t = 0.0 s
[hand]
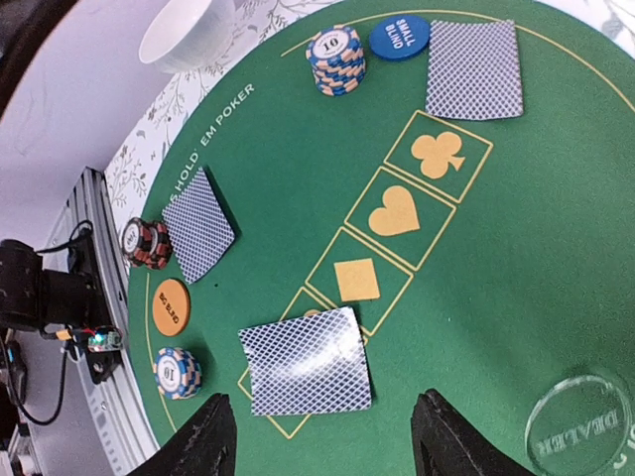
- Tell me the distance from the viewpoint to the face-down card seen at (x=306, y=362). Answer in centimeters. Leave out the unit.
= 20.0
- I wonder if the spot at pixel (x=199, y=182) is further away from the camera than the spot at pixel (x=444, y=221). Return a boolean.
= True
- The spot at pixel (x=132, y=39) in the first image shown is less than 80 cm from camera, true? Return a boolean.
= True
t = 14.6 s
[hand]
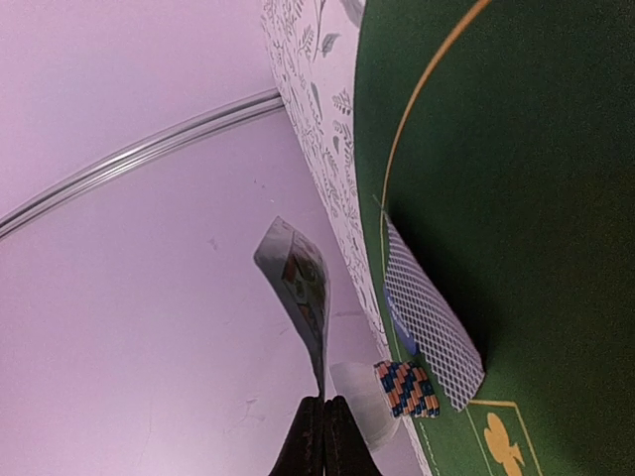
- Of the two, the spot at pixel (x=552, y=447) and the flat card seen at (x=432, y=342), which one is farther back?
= flat card seen at (x=432, y=342)
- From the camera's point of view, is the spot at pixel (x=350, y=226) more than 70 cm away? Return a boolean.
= False
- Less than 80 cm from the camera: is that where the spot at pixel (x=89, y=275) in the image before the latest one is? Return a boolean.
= True
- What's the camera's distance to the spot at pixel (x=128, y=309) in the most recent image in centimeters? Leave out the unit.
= 48.0
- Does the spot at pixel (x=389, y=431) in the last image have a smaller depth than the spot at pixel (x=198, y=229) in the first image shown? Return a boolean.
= False
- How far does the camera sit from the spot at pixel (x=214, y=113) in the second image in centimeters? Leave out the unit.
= 50.8
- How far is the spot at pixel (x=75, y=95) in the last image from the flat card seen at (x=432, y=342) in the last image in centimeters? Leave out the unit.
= 48.3
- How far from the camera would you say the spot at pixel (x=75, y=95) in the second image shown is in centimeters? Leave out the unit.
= 34.1
